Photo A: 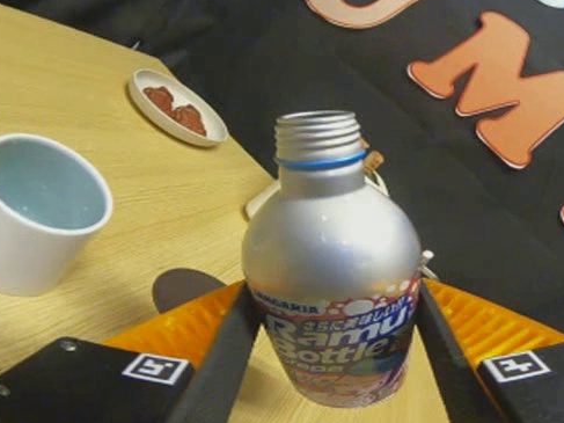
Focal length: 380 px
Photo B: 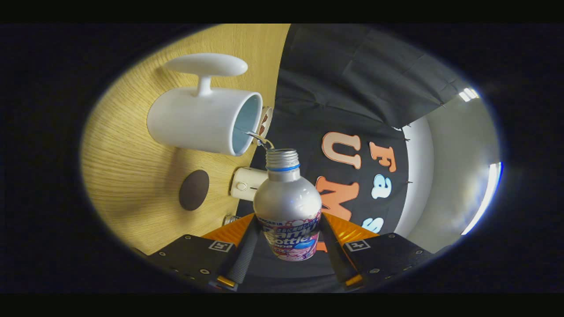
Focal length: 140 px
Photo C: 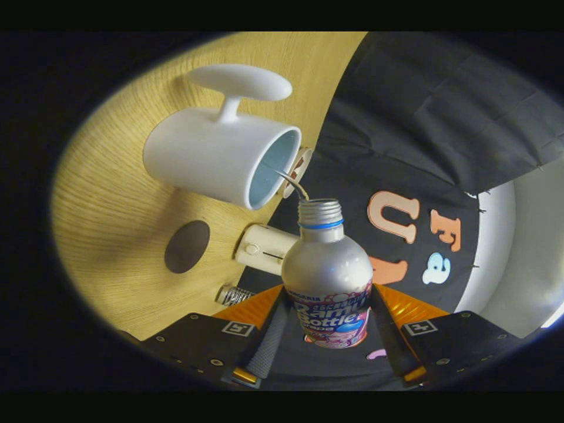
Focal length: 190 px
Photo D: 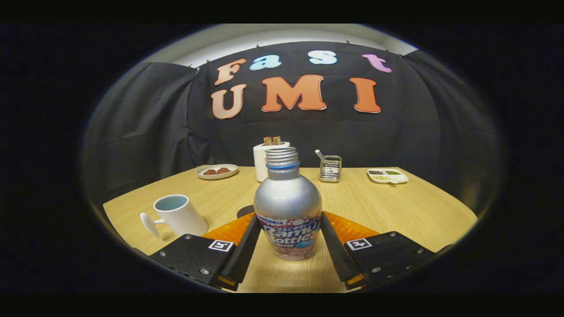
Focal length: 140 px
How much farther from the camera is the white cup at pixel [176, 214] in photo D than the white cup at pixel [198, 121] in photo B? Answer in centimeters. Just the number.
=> 8.7
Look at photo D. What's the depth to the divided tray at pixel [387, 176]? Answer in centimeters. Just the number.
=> 45.4
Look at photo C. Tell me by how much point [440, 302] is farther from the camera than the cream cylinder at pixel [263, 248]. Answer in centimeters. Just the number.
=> 16.0
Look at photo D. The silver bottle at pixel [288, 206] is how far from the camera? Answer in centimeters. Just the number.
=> 10.8
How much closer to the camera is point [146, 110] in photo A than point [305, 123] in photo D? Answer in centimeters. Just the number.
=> 23.8
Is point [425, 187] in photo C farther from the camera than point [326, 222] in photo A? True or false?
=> true
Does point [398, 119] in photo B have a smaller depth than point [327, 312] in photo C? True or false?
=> false
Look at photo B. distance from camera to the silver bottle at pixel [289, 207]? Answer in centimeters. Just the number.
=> 10.8
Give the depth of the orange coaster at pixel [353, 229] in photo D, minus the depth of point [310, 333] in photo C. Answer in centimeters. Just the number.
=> -2.7
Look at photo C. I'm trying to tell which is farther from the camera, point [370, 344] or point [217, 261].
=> point [370, 344]
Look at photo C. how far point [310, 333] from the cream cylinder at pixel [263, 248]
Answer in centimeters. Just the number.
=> 37.4
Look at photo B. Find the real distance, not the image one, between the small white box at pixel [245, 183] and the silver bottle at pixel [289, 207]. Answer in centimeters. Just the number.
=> 41.1
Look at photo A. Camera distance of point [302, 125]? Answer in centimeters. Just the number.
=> 10.9
